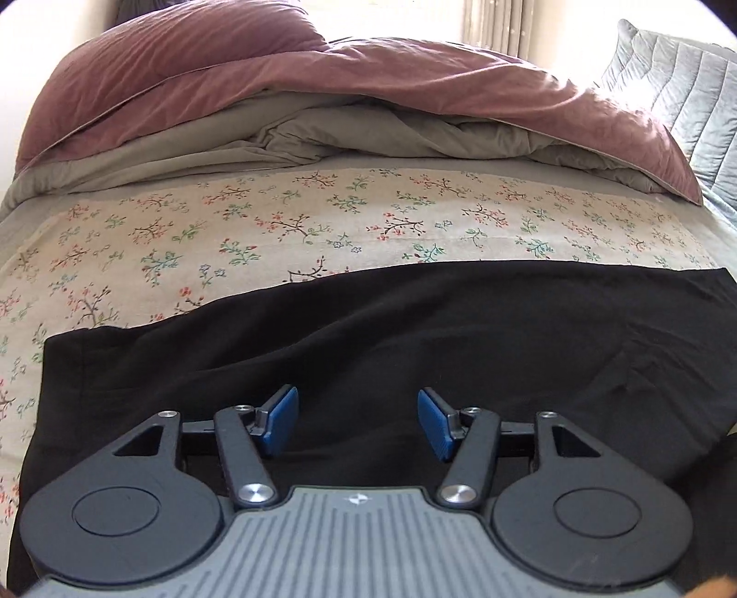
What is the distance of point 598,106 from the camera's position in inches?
18.56

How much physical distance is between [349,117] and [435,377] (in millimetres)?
412

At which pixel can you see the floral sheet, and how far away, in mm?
(276, 221), 340 mm

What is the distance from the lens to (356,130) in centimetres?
45.3

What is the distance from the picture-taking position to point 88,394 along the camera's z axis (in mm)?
170

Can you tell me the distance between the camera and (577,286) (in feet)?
0.910

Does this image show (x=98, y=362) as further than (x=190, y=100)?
No

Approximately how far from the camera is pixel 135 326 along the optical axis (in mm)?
212

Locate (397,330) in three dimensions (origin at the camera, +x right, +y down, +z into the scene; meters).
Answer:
(0.027, 0.012, 0.231)

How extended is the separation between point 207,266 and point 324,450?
0.662 ft

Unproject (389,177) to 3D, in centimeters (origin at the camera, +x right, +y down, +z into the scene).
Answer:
(4.1, -18.1, 42.7)

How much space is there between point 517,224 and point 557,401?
23.8 centimetres

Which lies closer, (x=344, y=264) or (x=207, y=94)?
(x=344, y=264)

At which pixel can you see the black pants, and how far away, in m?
[391,331], 0.229 m

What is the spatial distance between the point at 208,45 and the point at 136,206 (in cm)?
29.5

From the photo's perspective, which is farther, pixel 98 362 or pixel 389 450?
pixel 98 362

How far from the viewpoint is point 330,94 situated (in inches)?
16.93

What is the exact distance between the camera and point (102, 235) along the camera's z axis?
322 millimetres

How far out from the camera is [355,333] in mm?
222
